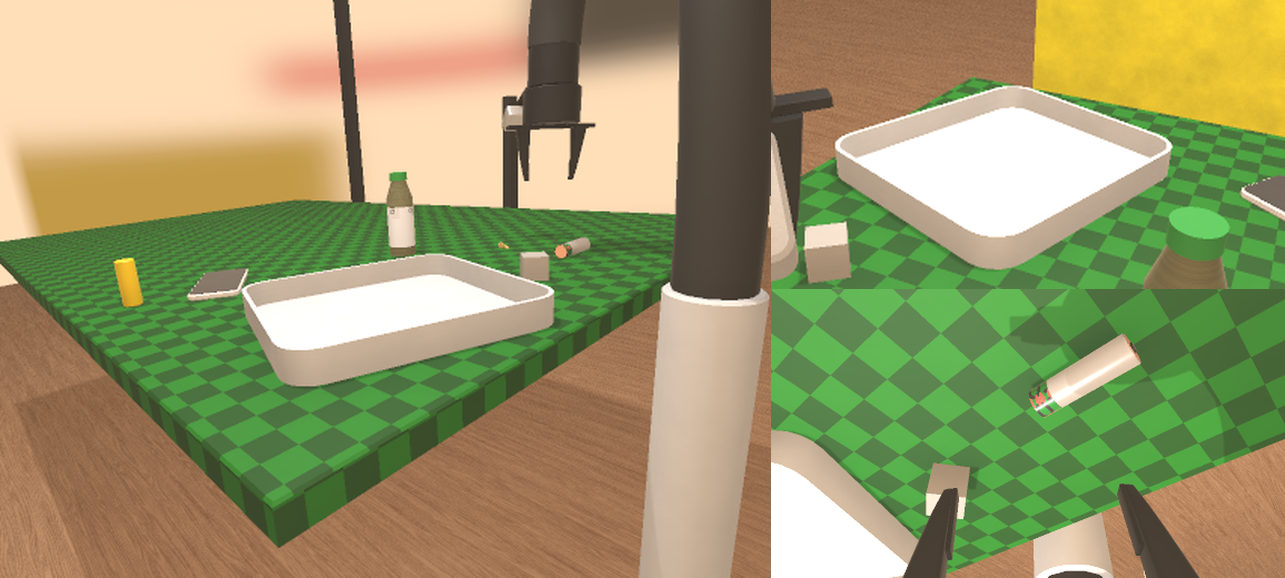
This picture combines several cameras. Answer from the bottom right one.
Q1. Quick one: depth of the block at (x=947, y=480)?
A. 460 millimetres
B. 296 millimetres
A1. B

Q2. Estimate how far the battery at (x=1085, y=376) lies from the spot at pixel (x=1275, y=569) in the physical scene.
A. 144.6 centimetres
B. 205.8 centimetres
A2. B

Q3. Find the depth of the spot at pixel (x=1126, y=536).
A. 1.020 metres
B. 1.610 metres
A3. B

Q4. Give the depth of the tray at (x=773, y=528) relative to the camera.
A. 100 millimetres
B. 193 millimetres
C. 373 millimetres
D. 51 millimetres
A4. C

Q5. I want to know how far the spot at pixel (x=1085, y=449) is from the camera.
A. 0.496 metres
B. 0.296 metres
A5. B

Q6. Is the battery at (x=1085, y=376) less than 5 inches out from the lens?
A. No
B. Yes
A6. A

